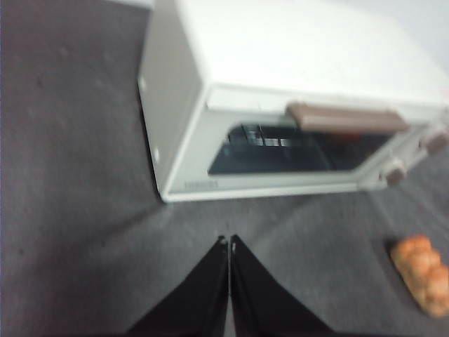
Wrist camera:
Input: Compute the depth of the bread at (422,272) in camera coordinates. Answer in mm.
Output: 416 mm.
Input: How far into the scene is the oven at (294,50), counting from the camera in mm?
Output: 300 mm.
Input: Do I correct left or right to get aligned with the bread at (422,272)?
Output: Right.
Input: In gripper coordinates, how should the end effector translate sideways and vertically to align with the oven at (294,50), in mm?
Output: Right: 59 mm, then up: 70 mm.
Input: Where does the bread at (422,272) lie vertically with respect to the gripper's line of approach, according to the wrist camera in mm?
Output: Down: 201 mm.
